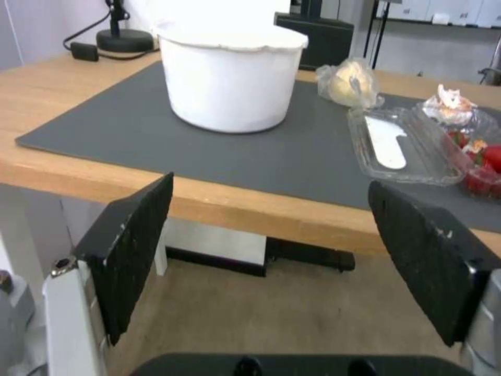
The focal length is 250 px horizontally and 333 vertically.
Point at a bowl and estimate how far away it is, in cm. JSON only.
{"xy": [233, 78], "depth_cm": 30.3}
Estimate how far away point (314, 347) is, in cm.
101.3
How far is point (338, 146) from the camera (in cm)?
35.4
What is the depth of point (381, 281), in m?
1.277
